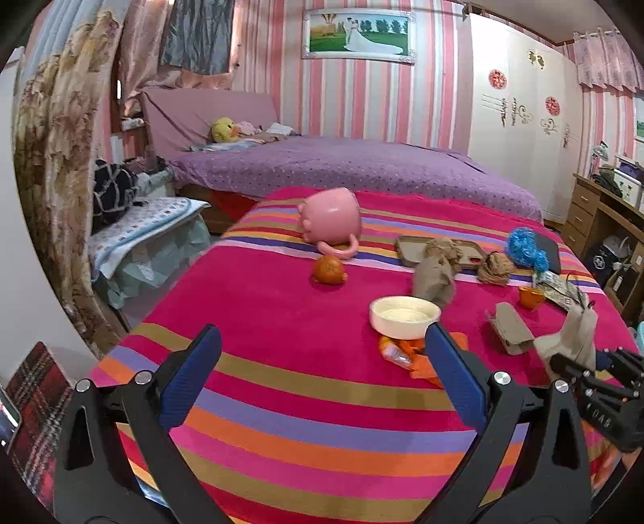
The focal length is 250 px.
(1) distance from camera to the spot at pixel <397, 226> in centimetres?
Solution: About 39.9 cm
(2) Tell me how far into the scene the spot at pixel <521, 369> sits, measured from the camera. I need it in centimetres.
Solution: About 15.9 cm
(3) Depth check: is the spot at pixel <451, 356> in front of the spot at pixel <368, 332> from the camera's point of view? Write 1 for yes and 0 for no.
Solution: 1
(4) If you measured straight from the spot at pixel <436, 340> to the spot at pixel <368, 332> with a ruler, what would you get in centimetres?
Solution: About 12.0 cm
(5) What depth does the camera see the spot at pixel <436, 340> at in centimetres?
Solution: About 9.8 cm
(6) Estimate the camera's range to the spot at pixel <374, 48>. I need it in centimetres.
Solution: About 205.9 cm
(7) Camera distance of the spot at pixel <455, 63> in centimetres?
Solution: About 191.4 cm
